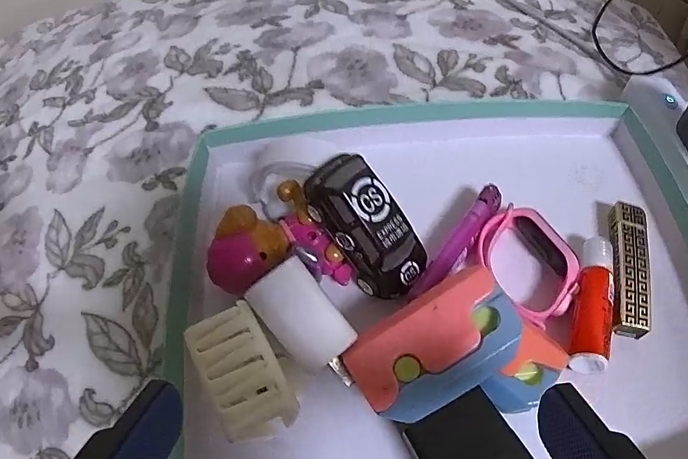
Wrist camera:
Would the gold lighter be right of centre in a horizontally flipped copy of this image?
no
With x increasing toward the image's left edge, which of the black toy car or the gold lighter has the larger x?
the black toy car
